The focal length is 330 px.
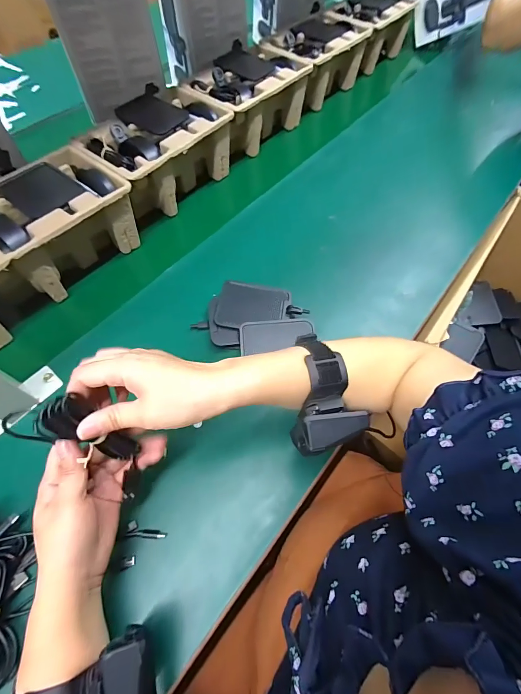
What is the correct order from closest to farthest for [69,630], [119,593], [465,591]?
[465,591]
[69,630]
[119,593]

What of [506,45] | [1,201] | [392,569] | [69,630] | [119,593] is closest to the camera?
[392,569]

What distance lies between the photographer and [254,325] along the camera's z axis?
0.44 m

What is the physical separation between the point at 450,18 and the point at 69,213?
109.0cm

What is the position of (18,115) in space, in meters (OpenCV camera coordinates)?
(-0.513, -0.491, 0.704)

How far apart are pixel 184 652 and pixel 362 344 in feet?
1.04

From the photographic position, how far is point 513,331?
2.154 ft

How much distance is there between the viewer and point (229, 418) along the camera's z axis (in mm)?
400

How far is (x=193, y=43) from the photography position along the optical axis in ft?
2.18

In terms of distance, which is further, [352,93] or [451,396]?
[352,93]

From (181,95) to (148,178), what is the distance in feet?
0.69

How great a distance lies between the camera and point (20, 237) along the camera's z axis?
1.348 feet

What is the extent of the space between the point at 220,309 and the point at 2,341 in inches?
11.50

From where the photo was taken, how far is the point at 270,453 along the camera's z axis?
384 mm

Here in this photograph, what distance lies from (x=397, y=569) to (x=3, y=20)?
2068mm

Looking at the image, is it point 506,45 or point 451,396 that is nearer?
point 451,396

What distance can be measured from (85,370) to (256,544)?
241 millimetres

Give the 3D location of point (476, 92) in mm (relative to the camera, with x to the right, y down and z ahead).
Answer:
(504, -594, 775)

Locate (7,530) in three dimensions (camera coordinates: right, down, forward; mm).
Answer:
(-247, 179, 324)

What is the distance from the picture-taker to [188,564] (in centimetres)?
33.1

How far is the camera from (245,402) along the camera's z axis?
26.2 centimetres

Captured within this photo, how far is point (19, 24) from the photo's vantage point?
4.285 feet

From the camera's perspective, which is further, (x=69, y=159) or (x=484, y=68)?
(x=484, y=68)
